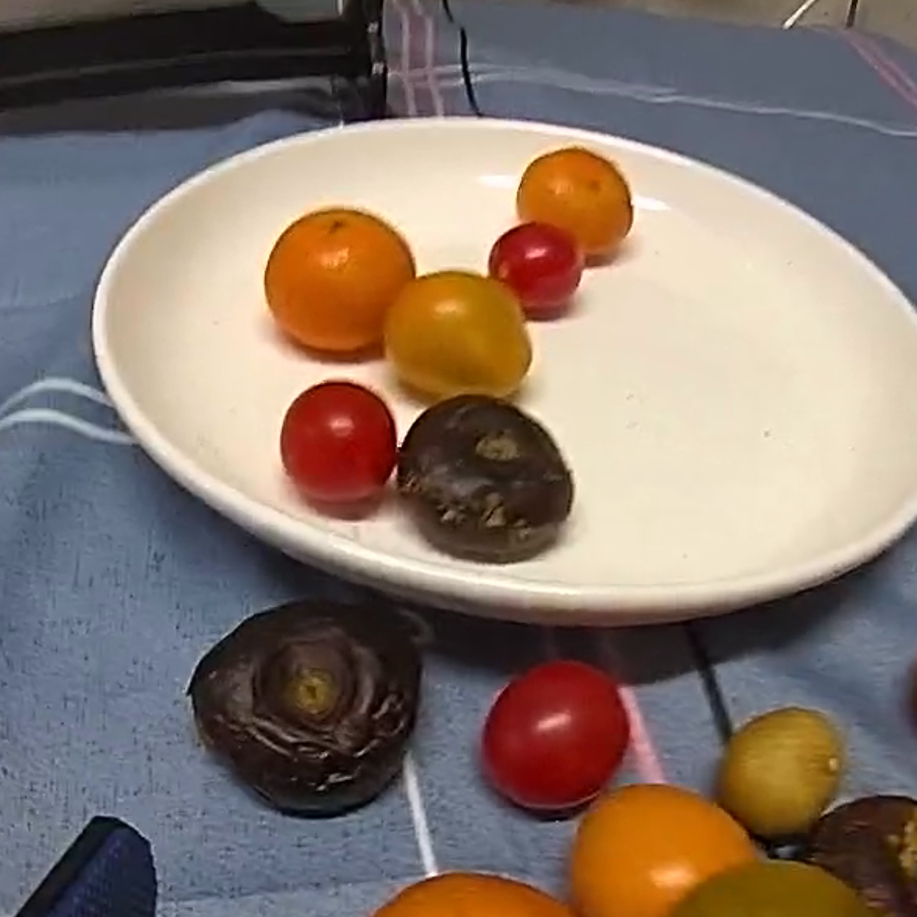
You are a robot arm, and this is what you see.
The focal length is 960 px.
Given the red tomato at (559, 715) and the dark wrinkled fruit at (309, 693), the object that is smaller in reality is the red tomato.
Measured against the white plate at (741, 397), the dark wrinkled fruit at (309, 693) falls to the left in the image.
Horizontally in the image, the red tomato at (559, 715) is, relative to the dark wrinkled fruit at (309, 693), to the right.
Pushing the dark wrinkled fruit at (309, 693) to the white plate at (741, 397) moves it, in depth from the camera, farther
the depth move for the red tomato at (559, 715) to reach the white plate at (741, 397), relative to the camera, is farther
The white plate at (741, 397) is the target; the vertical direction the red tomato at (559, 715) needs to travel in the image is up.
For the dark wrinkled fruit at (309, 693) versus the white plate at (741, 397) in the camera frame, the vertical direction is down.
